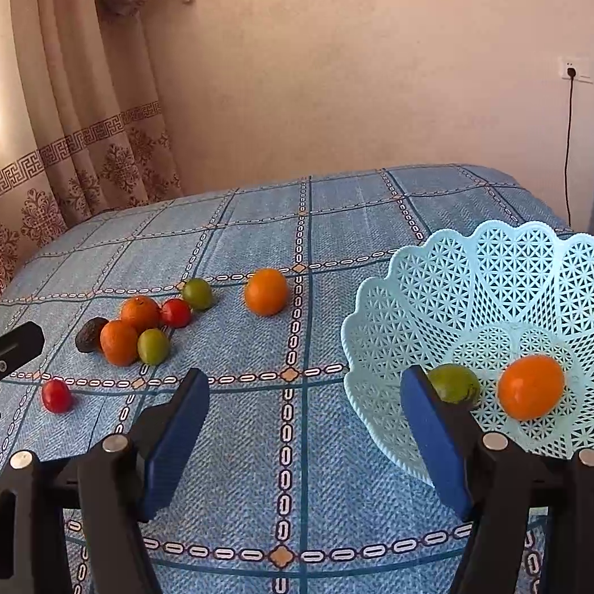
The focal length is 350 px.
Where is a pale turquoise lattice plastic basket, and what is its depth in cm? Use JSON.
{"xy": [483, 300], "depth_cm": 24.5}
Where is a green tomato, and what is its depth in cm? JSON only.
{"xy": [196, 292], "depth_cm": 30.8}
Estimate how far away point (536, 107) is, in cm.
95.7
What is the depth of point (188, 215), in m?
0.512
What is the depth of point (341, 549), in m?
0.140
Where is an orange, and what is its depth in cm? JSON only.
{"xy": [530, 384], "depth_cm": 15.6}
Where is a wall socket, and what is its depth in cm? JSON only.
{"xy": [565, 62], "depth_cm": 82.6}
